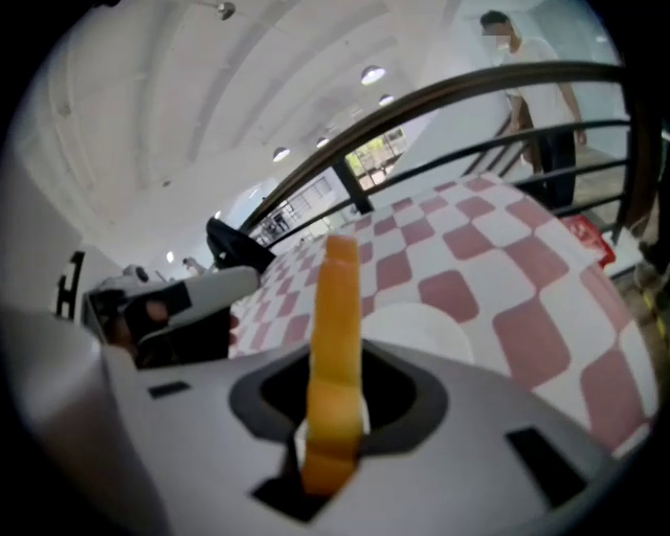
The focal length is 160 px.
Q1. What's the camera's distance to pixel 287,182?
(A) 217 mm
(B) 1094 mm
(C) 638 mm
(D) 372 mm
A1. C

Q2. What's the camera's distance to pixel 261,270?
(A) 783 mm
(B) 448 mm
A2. A

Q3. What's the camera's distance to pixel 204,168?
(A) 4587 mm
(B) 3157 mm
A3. B

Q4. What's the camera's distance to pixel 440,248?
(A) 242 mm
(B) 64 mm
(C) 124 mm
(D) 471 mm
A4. A

